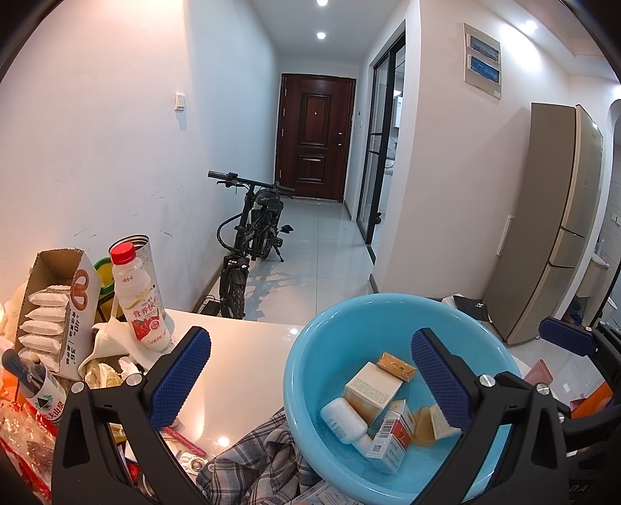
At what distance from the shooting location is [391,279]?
1.573 meters

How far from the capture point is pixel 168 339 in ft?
1.145

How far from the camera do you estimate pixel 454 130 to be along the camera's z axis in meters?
1.075

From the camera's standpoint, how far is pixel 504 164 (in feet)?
3.659

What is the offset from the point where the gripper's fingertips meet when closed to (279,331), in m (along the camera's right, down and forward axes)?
(-0.055, 0.098, 0.294)

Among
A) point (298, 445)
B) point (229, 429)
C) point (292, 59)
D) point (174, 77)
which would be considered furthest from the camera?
point (292, 59)

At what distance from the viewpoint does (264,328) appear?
0.427 meters

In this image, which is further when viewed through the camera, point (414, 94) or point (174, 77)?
point (414, 94)

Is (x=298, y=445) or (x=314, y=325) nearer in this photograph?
(x=298, y=445)

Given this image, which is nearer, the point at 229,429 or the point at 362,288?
the point at 229,429

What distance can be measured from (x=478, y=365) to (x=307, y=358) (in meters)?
0.252

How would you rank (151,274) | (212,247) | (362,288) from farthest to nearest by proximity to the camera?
(362,288) > (212,247) > (151,274)

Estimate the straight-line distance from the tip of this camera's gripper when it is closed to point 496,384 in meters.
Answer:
0.100

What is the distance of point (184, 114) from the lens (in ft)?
3.095

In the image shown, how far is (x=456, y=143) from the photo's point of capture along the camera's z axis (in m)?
1.112

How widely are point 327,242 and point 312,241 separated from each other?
162 millimetres

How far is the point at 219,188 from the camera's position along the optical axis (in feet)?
5.300

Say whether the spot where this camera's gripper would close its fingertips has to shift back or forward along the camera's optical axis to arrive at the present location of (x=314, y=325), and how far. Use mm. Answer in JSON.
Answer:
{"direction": "forward", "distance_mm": 146}

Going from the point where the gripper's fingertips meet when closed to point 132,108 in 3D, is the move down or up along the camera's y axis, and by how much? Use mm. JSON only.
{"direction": "up", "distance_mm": 603}

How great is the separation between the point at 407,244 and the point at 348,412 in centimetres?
137.7

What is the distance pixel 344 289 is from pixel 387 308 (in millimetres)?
1502

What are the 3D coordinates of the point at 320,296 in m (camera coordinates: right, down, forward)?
(0.080, 0.264, 1.716)

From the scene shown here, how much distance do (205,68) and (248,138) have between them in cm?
114.1

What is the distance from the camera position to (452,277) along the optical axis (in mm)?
1539

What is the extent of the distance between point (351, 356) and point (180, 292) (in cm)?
120.0

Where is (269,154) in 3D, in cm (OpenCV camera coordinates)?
(-55.6, -147.6, 310.2)

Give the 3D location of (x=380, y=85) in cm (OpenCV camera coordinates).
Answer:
(79.1, -191.2, 202.4)
